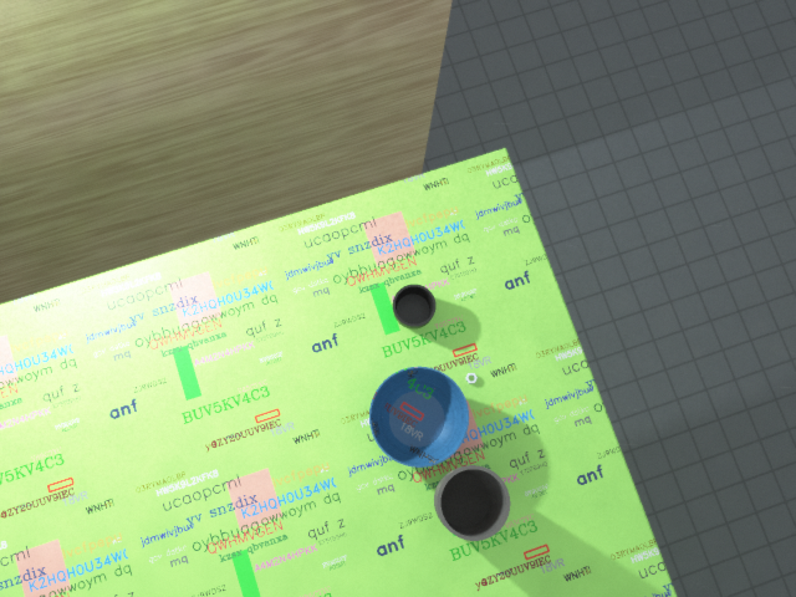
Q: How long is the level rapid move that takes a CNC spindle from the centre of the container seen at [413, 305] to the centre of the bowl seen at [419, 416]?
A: 11 cm
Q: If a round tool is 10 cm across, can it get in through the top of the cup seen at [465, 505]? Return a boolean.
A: False
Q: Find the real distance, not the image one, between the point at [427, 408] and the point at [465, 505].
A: 10 cm
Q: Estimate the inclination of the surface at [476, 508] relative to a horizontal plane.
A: 0°
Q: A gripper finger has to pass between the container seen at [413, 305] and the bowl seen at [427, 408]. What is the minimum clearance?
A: 4 cm
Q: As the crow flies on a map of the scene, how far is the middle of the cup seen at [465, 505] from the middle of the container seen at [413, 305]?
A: 19 cm
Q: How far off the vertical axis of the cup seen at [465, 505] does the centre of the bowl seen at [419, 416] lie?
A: 9 cm
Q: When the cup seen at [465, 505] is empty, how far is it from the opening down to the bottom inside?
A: 8 cm
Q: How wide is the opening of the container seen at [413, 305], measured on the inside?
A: 4 cm
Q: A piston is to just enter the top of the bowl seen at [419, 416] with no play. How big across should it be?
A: 9 cm
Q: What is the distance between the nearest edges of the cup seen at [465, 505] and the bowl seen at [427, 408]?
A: 1 cm
